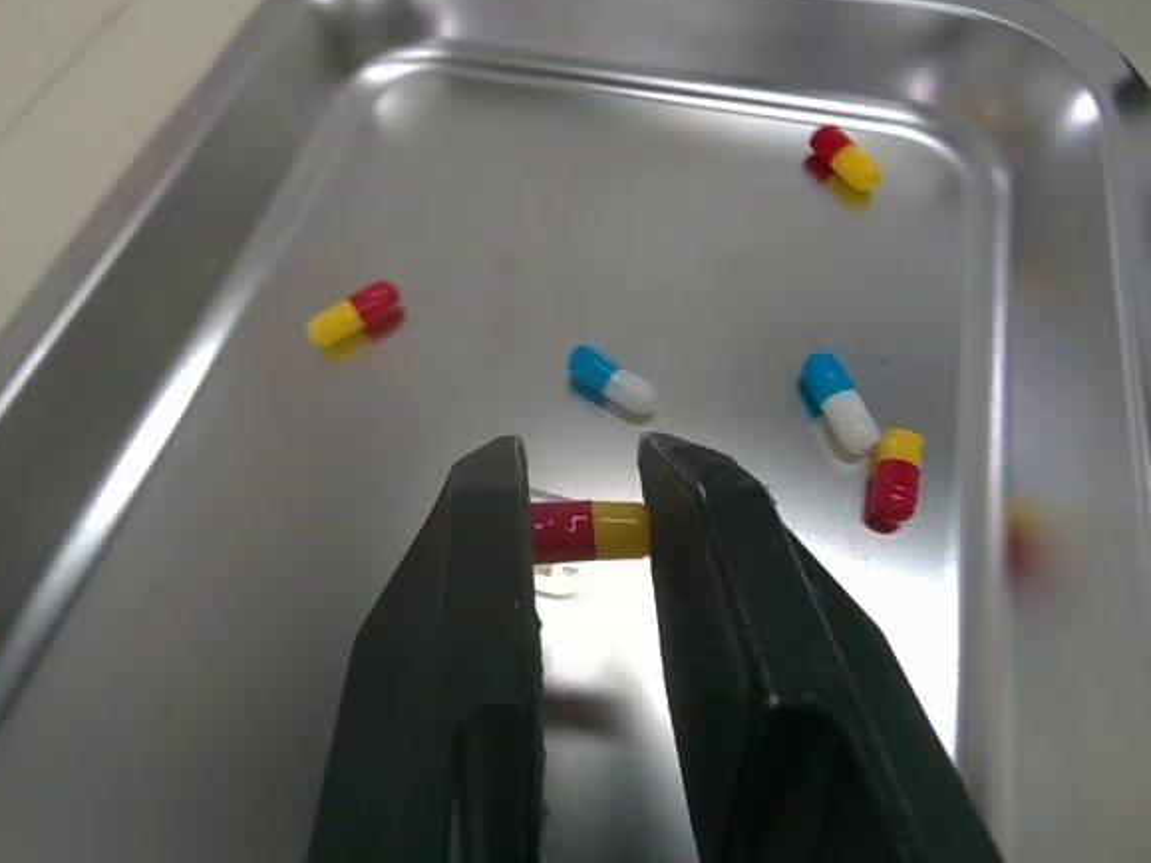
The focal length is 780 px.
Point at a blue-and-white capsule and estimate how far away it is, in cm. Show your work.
Pixel: (829, 386)
Edge pixels: (809, 356), (870, 448)
Span in pixels = sqrt((870 - 809)^2 + (448 - 356)^2) = 110 px
Physical span: about 2.2 cm
Distance = focal length * physical span / span in pixels = 780 * 2.2 / 110 = 15.6 cm
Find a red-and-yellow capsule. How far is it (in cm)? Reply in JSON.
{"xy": [569, 529], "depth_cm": 9.7}
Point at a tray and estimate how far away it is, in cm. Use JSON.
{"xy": [146, 533], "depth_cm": 15.5}
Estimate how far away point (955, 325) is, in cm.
16.2
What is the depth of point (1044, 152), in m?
0.171
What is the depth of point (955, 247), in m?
0.175
